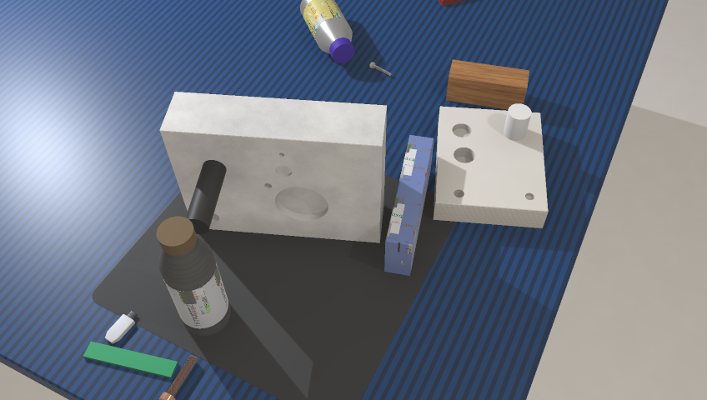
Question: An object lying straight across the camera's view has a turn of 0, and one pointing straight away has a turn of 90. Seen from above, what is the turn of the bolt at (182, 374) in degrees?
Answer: 66

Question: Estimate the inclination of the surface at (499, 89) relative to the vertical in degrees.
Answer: 0

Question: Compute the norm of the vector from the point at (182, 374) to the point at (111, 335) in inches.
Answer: 3

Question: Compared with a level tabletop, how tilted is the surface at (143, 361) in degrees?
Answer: 0

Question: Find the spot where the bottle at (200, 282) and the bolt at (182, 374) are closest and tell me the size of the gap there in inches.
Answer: 1

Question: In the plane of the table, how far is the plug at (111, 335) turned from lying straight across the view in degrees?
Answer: 58

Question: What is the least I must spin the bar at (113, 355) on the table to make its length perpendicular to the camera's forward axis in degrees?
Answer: 14

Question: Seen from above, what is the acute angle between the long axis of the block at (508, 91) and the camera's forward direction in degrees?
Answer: 75

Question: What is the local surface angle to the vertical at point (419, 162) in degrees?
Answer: 90

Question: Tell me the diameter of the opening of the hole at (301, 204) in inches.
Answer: 2

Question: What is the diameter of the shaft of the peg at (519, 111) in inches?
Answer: 1

